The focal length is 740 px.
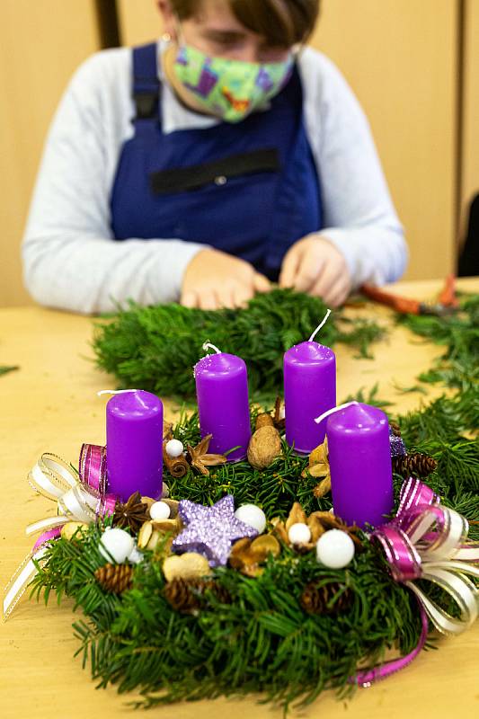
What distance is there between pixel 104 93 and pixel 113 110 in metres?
0.03

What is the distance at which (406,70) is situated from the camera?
2.02m

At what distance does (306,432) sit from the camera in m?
0.53

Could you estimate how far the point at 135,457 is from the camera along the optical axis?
0.48 metres

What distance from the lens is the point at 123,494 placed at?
1.63 ft

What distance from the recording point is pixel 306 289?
3.35ft

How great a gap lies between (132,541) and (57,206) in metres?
0.90

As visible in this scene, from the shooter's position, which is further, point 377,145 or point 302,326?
point 377,145

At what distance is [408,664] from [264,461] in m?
0.17

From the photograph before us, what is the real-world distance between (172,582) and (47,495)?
0.49 feet

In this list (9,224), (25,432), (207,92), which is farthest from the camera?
(9,224)

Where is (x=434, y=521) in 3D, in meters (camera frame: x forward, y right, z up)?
(0.45, 0.12, -0.10)

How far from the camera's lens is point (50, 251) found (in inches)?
46.4

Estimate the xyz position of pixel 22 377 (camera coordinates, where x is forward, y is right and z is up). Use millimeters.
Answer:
(867, -256, -22)

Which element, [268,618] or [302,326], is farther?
[302,326]

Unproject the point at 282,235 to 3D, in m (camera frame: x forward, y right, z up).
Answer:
(1.30, 0.08, 0.22)

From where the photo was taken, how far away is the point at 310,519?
1.49 feet

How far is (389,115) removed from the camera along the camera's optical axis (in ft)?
6.77

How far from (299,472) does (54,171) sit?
2.98 feet

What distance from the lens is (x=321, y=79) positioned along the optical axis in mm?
1318

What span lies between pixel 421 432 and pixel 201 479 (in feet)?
0.77

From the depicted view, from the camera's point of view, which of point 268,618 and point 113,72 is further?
point 113,72

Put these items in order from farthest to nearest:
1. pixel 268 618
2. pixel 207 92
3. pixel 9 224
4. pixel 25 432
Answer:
pixel 9 224 > pixel 207 92 > pixel 25 432 > pixel 268 618
